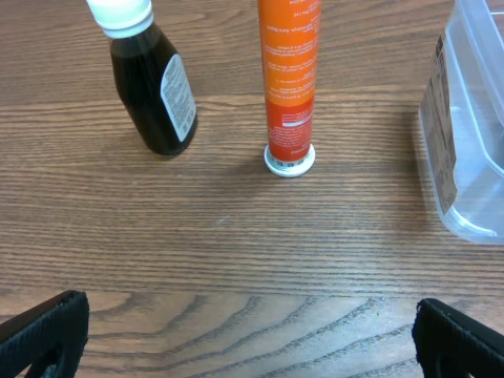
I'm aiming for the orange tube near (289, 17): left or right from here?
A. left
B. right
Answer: B. right
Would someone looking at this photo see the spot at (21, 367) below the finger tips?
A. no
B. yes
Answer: B. yes
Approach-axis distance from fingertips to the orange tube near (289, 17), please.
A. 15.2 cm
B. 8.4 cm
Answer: B. 8.4 cm
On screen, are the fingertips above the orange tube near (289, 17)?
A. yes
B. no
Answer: B. no
